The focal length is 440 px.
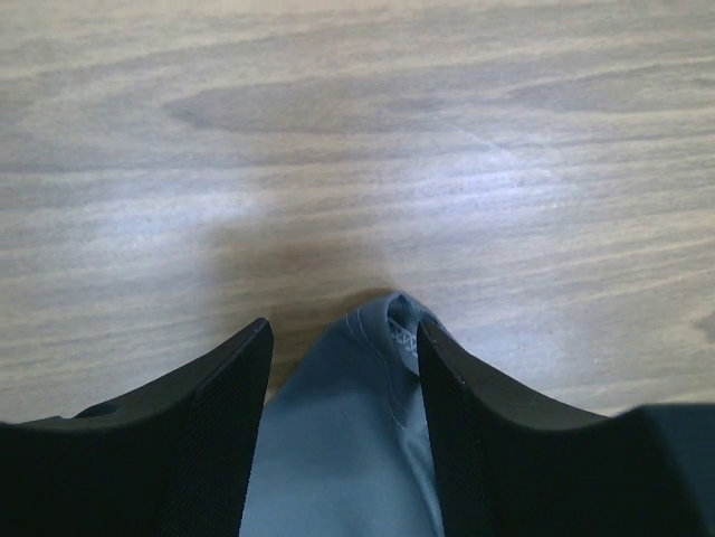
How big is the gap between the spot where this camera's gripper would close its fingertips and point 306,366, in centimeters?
2.1

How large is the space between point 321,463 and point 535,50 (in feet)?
0.55

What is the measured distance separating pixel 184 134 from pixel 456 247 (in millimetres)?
99

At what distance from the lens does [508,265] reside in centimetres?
16.3

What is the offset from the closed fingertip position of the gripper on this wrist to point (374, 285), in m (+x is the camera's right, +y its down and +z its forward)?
(0.012, -0.014, 0.008)

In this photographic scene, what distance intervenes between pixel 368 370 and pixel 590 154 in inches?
4.48

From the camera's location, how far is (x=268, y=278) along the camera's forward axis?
0.15m

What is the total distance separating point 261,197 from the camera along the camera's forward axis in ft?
0.48

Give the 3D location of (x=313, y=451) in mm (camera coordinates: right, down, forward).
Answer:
(-18, 67, 165)

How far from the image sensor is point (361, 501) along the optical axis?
172 mm

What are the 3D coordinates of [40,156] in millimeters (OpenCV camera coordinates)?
(-98, -36, 133)

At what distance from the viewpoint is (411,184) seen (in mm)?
152

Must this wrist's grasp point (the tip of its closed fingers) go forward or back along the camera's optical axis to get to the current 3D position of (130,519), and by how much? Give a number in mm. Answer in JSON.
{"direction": "back", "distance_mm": 85}

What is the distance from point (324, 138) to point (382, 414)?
0.335 feet

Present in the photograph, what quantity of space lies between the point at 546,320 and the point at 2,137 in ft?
0.64

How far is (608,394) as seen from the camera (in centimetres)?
18.1

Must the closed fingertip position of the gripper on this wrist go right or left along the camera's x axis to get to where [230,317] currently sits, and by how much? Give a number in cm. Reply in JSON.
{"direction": "left", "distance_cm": 3.9}

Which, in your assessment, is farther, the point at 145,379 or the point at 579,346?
the point at 579,346

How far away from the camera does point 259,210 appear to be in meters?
0.15

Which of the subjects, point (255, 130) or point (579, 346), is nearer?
point (255, 130)

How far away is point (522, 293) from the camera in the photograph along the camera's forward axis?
0.545 feet

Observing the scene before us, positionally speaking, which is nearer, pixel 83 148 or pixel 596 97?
pixel 83 148

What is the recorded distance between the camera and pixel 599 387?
18.0 cm

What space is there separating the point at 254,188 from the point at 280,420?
0.08m

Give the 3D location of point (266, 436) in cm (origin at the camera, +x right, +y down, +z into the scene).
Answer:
(-3.5, 6.0, 16.1)
